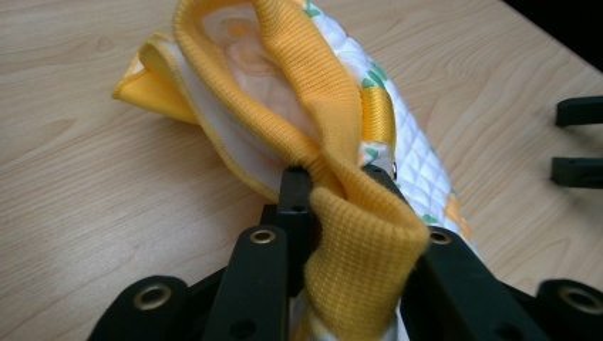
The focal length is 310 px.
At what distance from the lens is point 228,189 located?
0.177m

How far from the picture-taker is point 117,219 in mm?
156

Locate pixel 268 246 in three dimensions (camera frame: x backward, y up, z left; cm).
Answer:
(-6.9, -1.7, 0.8)

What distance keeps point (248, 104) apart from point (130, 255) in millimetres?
101

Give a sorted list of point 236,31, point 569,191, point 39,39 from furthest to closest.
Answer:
point 569,191
point 39,39
point 236,31

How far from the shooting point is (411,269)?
0.224ft

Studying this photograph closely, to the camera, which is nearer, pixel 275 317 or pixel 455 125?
pixel 275 317

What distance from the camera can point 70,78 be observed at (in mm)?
193

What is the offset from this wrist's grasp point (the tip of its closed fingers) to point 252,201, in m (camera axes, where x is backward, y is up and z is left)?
(-0.063, -0.010, 0.038)

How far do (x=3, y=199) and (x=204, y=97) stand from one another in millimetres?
120

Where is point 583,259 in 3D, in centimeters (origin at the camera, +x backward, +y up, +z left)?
(-20.1, -5.8, -18.5)

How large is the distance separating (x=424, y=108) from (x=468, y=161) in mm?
53

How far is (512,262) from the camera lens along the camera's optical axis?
189mm

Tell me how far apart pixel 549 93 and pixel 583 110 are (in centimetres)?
5.0

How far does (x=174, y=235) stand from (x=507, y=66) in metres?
0.332

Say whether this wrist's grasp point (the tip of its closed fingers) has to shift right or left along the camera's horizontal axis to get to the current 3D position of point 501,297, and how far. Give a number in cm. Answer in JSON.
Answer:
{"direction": "right", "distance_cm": 2.6}

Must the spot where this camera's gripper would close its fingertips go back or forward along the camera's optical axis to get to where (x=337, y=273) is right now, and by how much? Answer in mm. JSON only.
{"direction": "back", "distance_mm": 43}

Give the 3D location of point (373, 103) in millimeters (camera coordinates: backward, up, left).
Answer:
(-127, 28, -29)

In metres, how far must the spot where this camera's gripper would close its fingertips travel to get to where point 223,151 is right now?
0.047

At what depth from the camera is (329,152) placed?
9.2 cm

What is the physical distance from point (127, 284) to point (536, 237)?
0.244 m

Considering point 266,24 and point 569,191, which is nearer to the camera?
point 266,24

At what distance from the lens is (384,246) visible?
0.212ft

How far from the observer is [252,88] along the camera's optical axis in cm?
12.6

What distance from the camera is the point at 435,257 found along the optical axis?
0.067 m

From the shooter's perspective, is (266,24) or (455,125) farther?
(455,125)

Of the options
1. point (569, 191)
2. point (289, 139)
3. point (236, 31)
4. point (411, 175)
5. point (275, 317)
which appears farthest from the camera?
point (569, 191)
